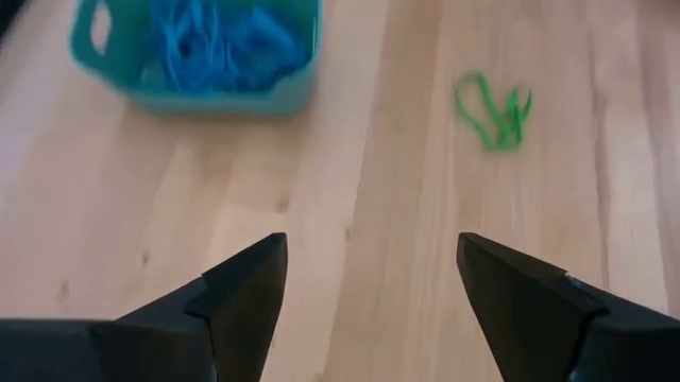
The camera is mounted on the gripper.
Prompt: Break down the path from the hand to the teal basket located at [112, 62] into its three gripper-frame parts.
Response: Go 171 mm left, 61 mm up and 157 mm forward.

